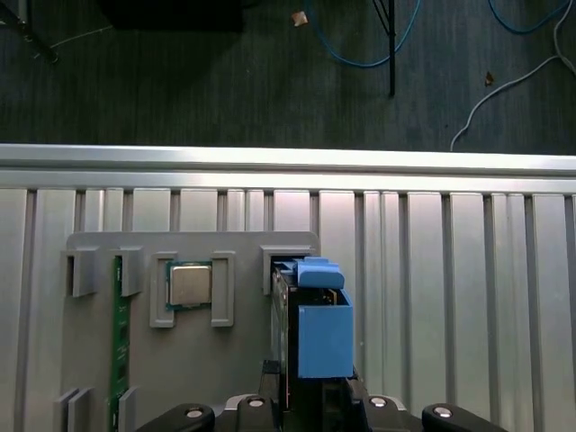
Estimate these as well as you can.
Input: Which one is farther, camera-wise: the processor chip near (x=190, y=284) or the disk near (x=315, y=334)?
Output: processor chip
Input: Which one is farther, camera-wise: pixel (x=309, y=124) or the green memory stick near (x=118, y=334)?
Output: pixel (x=309, y=124)
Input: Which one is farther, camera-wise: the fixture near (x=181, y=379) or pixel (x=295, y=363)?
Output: fixture near (x=181, y=379)
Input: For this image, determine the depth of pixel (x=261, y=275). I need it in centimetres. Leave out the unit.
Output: 29.1
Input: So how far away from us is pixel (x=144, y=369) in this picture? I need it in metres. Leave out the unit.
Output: 0.280
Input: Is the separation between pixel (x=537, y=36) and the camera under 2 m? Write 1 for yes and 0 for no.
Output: 1
